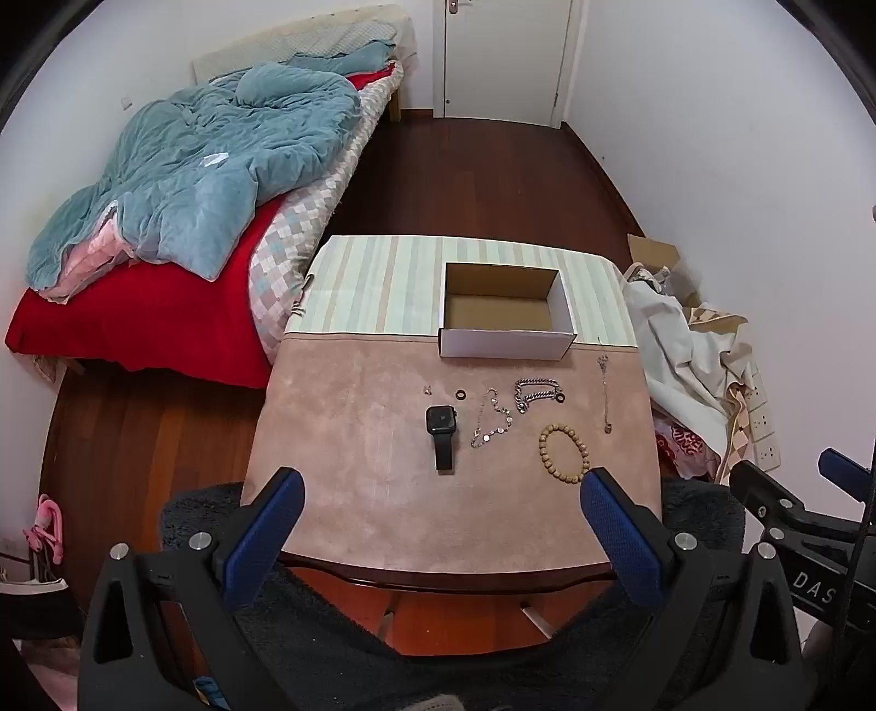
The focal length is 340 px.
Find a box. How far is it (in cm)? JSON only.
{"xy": [497, 309], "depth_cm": 51.8}
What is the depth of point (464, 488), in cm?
39.3
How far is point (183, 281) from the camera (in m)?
0.489
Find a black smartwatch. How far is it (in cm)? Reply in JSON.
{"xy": [442, 415], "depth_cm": 38.9}
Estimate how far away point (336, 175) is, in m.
0.751
